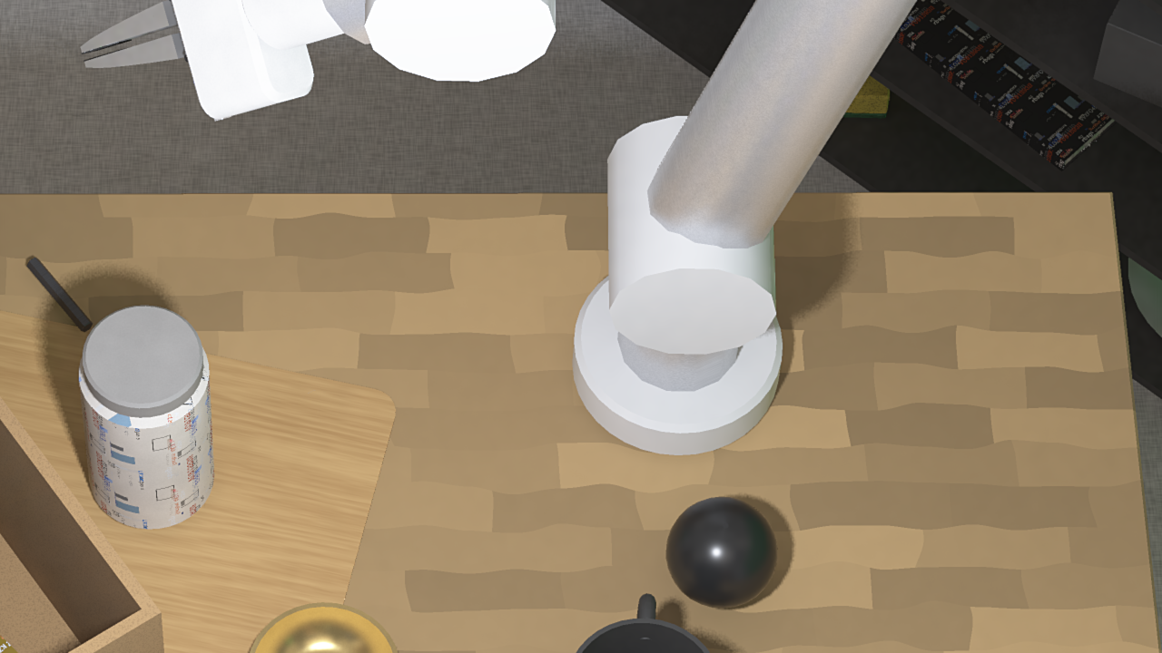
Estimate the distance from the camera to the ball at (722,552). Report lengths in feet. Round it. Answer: roughly 9 feet
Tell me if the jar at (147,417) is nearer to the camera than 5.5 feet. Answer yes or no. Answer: no
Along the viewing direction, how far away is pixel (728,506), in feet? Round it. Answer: roughly 9 feet
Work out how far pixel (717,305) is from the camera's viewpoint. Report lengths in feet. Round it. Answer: roughly 9 feet
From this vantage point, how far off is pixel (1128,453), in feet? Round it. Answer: roughly 9 feet
